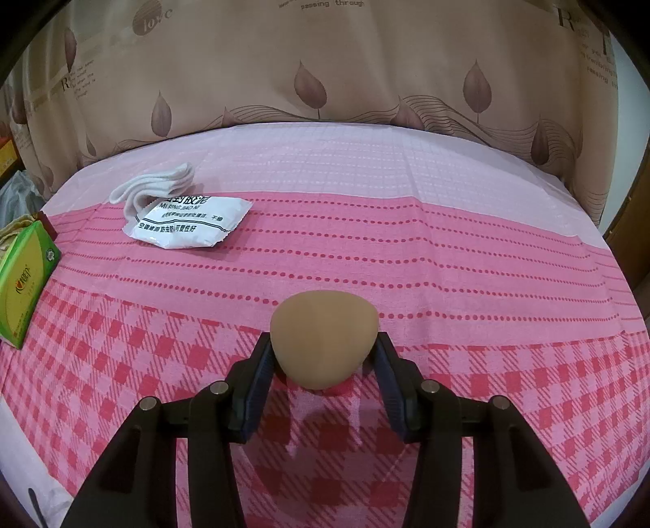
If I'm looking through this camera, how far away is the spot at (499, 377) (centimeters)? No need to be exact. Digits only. 10
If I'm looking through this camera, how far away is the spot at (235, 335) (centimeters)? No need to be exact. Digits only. 13
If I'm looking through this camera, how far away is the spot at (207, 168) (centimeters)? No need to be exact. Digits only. 25
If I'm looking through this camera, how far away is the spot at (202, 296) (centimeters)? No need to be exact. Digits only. 14
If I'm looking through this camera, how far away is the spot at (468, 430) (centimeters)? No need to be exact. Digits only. 6
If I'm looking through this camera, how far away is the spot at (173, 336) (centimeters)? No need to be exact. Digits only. 12
